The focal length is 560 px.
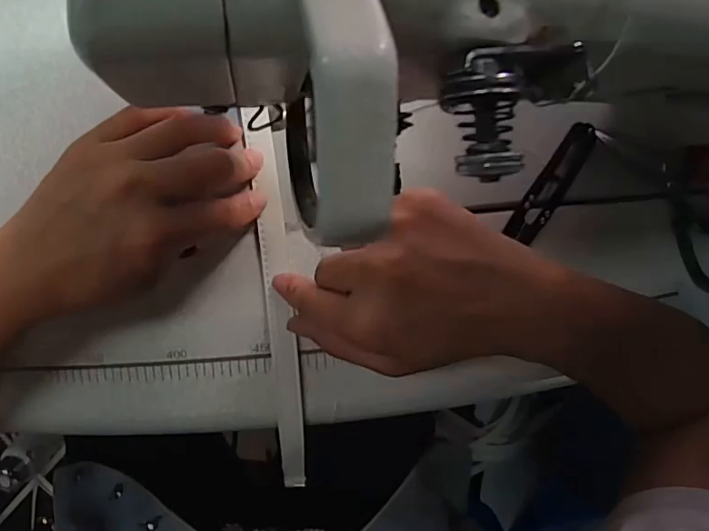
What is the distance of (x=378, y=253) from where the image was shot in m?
0.241

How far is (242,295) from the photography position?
309 mm

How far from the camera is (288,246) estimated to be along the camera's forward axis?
12.16 inches

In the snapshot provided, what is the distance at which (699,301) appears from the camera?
14.62 inches

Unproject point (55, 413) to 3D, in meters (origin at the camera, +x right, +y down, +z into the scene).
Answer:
(-0.182, 0.097, 0.304)

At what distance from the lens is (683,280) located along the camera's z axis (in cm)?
36.2

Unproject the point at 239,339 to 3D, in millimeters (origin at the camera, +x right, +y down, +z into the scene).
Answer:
(-65, 42, 313)

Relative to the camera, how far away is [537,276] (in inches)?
10.23

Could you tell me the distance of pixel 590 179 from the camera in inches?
12.89

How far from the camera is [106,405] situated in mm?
308

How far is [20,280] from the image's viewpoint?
0.736ft

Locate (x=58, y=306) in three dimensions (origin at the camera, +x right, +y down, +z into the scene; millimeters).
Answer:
(-135, 21, 231)
